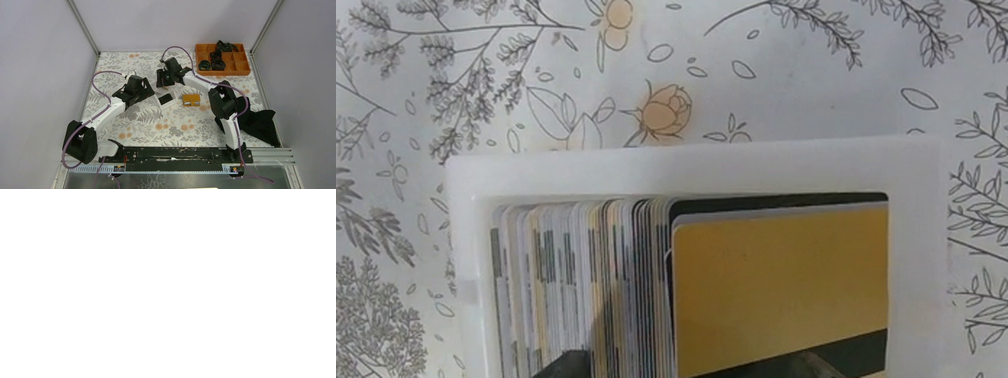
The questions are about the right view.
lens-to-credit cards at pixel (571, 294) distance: 153 mm
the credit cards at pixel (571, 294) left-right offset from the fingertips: 29 mm to the left
